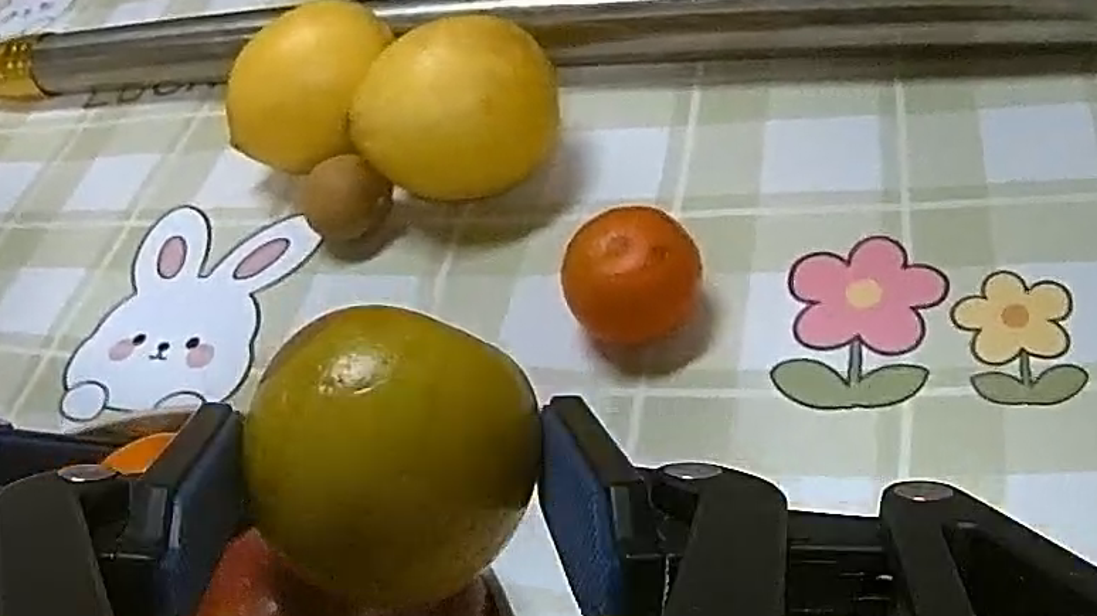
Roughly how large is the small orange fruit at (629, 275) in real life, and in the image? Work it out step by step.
Real span ≈ 3.5 cm
Edges: (561, 275), (700, 275)
Span in the image = 700 - 561 = 139 px
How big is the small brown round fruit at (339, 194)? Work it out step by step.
Real span ≈ 2.7 cm
Edges: (313, 168), (375, 229)
Span in the image = sqrt((375 - 313)^2 + (229 - 168)^2) = 87 px
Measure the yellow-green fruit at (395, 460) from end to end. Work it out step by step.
Real span ≈ 3.8 cm
Edges: (256, 391), (517, 522)
Span in the image = sqrt((517 - 256)^2 + (522 - 391)^2) = 292 px
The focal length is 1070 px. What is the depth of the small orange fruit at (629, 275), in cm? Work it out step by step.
Depth = focal length * real span / span in the image = 1070 * 3.5 / 139 = 26.9 cm
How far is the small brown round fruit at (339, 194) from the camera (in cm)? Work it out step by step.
Depth = focal length * real span / span in the image = 1070 * 2.7 / 87 = 33.2 cm
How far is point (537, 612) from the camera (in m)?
0.217
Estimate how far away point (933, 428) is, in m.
0.213
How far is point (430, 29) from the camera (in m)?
0.314
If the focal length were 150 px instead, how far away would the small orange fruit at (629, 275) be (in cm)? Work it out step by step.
Depth = focal length * real span / span in the image = 150 * 3.5 / 139 = 3.8 cm
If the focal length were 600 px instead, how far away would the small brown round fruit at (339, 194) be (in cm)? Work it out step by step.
Depth = focal length * real span / span in the image = 600 * 2.7 / 87 = 18.6 cm
